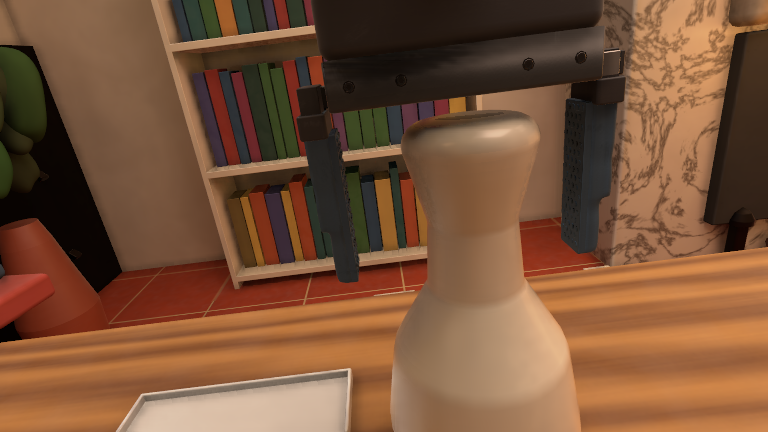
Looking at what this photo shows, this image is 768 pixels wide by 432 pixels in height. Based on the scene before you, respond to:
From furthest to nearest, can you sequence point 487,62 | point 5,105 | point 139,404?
point 5,105 > point 139,404 > point 487,62

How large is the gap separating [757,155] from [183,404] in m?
2.029

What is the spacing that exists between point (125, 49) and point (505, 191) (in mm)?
2339

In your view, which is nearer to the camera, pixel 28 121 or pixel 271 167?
pixel 28 121

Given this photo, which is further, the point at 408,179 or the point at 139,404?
the point at 408,179

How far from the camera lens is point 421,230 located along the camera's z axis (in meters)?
2.018

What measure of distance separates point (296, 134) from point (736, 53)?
1703 mm

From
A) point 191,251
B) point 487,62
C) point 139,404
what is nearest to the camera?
point 487,62

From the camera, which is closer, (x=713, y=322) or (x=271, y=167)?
(x=713, y=322)

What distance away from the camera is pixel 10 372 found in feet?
1.360

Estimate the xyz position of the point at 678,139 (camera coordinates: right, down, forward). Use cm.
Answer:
(112.8, -29.3, 156.9)

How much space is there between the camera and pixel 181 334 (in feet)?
1.446

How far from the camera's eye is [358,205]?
1.967m

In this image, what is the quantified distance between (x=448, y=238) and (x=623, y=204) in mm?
1745

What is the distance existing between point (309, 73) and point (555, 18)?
1742mm

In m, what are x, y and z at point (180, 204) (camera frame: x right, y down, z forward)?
(-1.115, -0.063, 2.244)

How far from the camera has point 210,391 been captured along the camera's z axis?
0.346m

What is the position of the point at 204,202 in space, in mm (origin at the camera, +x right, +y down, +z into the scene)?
(-984, -74, 2245)

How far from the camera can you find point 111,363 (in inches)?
16.07

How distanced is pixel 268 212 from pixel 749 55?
6.501 feet

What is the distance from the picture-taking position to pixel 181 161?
216.0 centimetres

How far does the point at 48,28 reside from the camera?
1915mm

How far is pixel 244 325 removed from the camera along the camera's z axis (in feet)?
1.450
